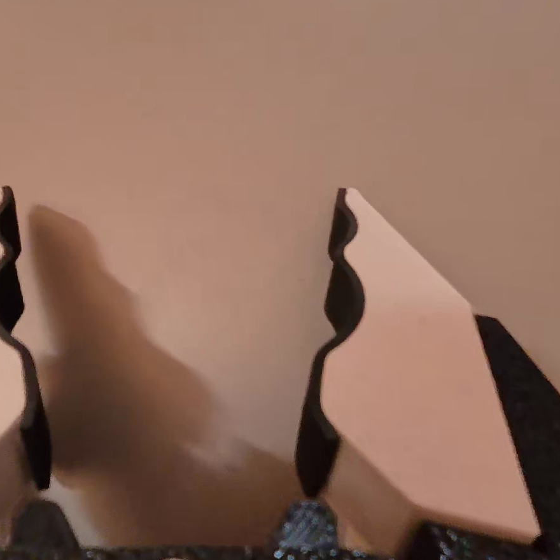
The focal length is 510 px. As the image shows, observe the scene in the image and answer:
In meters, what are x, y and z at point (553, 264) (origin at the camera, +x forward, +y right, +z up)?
(0.158, 0.071, 0.006)

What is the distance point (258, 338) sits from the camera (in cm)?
14.7

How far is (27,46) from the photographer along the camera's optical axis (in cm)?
15.7

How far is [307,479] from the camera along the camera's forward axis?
3.35 inches

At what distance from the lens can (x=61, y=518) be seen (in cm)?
5.8

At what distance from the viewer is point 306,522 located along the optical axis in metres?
0.063

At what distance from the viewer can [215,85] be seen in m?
0.161

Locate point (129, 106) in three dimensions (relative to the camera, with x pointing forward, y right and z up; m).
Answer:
(0.157, -0.050, 0.057)

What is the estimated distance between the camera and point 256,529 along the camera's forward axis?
0.138 meters

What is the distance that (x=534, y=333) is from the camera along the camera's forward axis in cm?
15.4

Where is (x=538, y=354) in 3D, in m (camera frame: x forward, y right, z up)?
(0.153, 0.064, -0.018)

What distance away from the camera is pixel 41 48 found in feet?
0.517
